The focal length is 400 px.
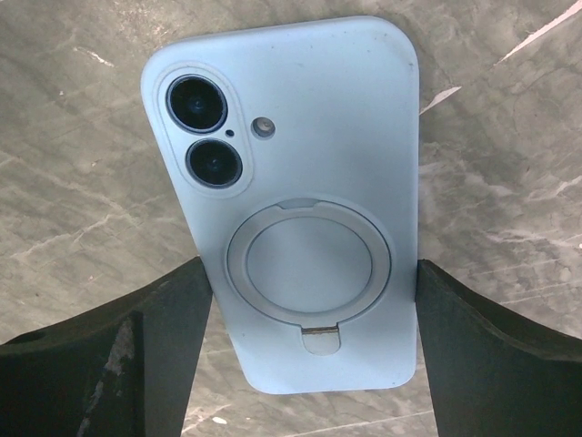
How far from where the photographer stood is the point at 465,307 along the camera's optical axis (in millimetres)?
89

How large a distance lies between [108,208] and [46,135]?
0.097ft

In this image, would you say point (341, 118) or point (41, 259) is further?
point (41, 259)

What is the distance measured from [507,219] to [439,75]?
61 millimetres

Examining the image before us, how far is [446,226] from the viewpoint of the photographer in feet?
0.461

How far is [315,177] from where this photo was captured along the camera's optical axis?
4.71 inches

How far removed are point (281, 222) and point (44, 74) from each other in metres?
0.081

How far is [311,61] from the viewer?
0.103 m

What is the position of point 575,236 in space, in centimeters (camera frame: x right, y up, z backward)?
(10.8, -0.7, -14.0)

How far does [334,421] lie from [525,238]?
14.1 centimetres

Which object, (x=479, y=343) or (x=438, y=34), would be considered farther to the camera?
(x=438, y=34)

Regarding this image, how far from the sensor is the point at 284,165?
118 mm

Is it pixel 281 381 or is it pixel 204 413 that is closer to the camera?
pixel 281 381

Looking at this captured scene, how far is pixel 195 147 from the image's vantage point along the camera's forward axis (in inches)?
4.63

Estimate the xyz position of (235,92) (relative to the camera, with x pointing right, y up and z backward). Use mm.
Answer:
(-15, 34, -109)

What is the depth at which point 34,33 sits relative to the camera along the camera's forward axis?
114 millimetres

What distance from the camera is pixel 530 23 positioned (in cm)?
10.3

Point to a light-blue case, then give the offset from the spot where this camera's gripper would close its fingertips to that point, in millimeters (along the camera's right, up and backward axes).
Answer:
(316, 119), offset (-1, 46, 38)
